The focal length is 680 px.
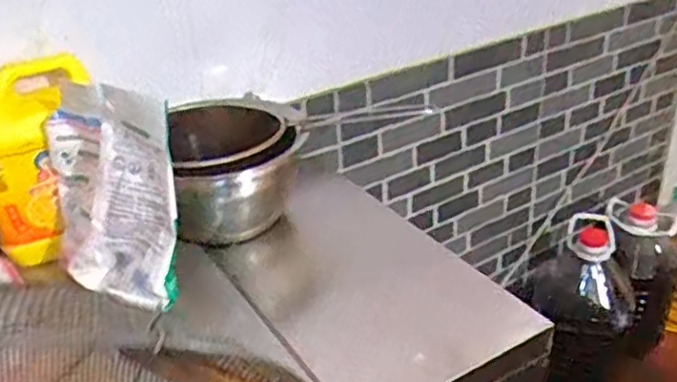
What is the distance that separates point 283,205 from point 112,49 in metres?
0.610

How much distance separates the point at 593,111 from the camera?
2107 mm

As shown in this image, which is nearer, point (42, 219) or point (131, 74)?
point (42, 219)

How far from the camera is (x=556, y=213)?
2143 millimetres

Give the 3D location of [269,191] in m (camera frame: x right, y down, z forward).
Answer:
(-0.112, 0.001, 1.103)

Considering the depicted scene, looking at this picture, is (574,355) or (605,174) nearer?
(574,355)

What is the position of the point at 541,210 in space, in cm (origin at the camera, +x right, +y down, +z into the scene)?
(62.4, 6.0, 210.6)

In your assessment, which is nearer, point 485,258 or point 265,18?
point 265,18

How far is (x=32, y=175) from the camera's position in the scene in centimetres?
100.7

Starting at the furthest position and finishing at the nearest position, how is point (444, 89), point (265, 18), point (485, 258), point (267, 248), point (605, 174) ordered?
point (605, 174) → point (485, 258) → point (444, 89) → point (265, 18) → point (267, 248)

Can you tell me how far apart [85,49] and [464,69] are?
0.933 meters

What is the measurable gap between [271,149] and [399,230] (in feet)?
0.791

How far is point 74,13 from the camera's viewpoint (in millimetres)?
1461

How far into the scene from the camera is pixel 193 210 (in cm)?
102.8

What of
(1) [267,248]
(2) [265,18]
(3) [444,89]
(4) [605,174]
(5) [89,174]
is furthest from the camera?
(4) [605,174]

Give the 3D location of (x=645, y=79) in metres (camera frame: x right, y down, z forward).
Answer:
(1.074, -0.389, 2.395)

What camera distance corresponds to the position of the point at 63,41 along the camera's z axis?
4.929ft

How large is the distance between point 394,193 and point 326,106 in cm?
34.0

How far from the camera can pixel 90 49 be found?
4.920 feet

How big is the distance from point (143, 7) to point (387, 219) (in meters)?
0.700

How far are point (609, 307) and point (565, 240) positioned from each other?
0.779ft

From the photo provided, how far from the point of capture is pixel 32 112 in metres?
1.013

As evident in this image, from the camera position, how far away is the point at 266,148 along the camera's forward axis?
1.062 metres
